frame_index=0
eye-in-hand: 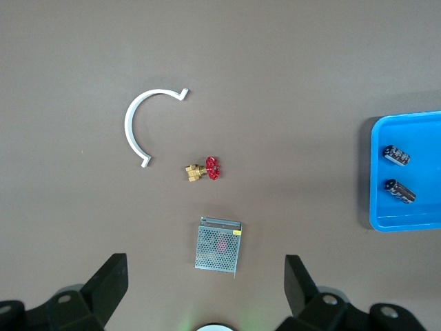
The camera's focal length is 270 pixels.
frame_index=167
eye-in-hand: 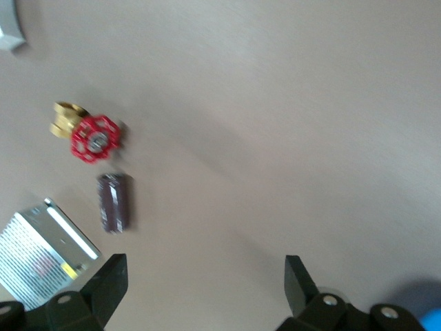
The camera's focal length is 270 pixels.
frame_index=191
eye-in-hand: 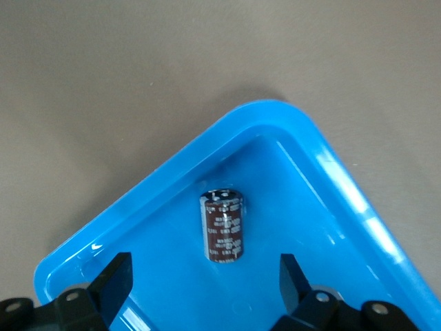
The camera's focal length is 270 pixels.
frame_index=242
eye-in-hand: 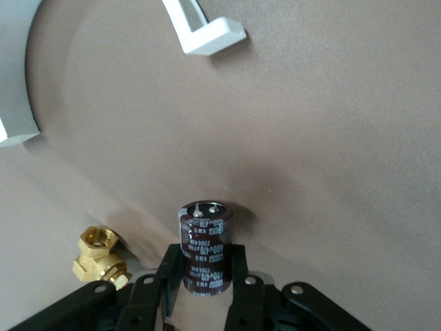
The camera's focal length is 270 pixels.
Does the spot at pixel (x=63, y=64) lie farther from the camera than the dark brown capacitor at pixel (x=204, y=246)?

yes

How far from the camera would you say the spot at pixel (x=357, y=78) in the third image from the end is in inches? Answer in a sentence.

The spot at pixel (x=357, y=78) in the third image from the end sits about 9.0 in away.

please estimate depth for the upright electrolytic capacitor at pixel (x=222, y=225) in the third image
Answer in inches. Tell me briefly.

It's roughly 7.1 in from the lens.

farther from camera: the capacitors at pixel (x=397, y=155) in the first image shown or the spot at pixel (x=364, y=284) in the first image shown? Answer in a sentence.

The more distant is the spot at pixel (x=364, y=284) in the first image shown.

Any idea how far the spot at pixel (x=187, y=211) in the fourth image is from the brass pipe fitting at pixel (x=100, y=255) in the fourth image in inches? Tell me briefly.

That's roughly 3.5 in.

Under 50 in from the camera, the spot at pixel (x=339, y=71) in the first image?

yes

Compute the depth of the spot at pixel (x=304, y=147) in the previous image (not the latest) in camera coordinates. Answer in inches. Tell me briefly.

Around 6.3 in.

